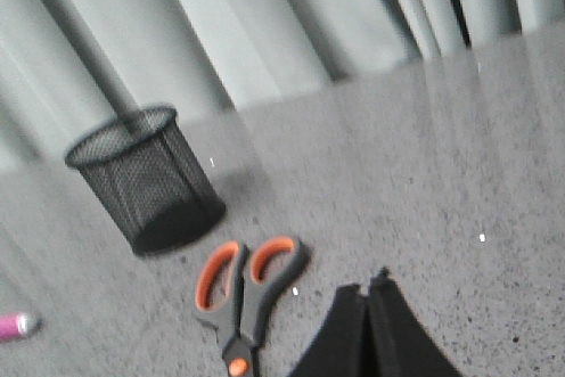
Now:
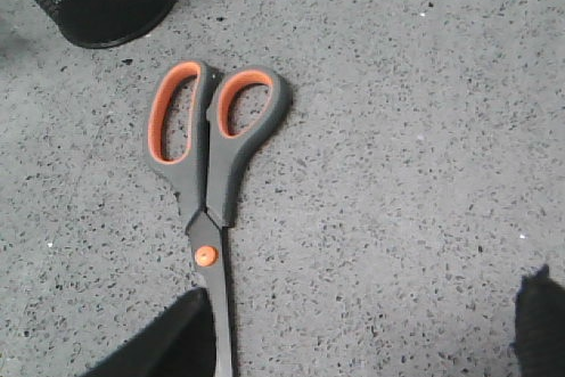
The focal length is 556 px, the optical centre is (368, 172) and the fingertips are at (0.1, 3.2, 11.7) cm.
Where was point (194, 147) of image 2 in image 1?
[231, 295]
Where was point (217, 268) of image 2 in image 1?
[247, 376]
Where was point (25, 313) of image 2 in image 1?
out of view
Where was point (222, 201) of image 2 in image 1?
[253, 326]
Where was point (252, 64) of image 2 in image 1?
[278, 236]
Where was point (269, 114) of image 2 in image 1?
[291, 263]
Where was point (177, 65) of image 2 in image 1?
[220, 247]
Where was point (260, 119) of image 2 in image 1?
[284, 267]
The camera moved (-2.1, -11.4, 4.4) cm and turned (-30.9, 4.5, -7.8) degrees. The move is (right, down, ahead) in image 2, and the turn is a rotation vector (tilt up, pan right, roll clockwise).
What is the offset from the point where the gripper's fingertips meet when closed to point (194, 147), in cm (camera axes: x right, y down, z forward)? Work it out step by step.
Same point in image 1: (231, 295)
Lens distortion: small
With the camera's turn undone = (231, 295) rotated by (30.9, -4.5, 7.8) degrees = (182, -38)
Parallax in y = -38 - 147 = -185 px
Pixels from centre = -38 - 172 = -210 px
Depth = (focal length * move down - pixels from centre * move ahead) / parallax = (556 * (-11.4) - (-210) * 4.4) / (-185) = (-6338.4 - (-924)) / (-185) = -5414.4 / (-185) = 29.3 cm
Right of the camera = (x - centre x) * depth / focal length = (194 - 368) * 29.3 / 556 = -9.2 cm
Down from the camera = (y - centre y) * depth / focal length = (147 - 172) * 29.3 / 556 = -1.3 cm
From the fingertips = (right, down, depth) - fingertips = (-9.2, -1.3, 29.3) - (0.1, 3.2, 11.7) = (-9.3, -4.5, 17.6) cm
If I closed now, would that point be between the fingertips? no
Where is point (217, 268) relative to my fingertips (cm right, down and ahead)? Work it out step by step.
Same point in image 1: (247, 376)
Lens distortion: small
With the camera's turn undone = (247, 376) rotated by (30.9, -4.5, 7.8) degrees = (199, 47)
Parallax in y = 47 - 268 = -221 px
Pixels from centre = 47 - 172 = -125 px
Depth = (focal length * move down - pixels from centre * move ahead) / parallax = (556 * (-11.4) - (-125) * 4.4) / (-221) = (-6338.4 - (-550)) / (-221) = -5788.4 / (-221) = 26.2 cm
Right of the camera = (x - centre x) * depth / focal length = (217 - 368) * 26.2 / 556 = -7.1 cm
Down from the camera = (y - centre y) * depth / focal length = (268 - 172) * 26.2 / 556 = 4.5 cm
From the fingertips = (right, down, depth) - fingertips = (-7.1, 4.5, 26.2) - (0.1, 3.2, 11.7) = (-7.2, 1.3, 14.5) cm
If I closed now, would that point be between the fingertips? no
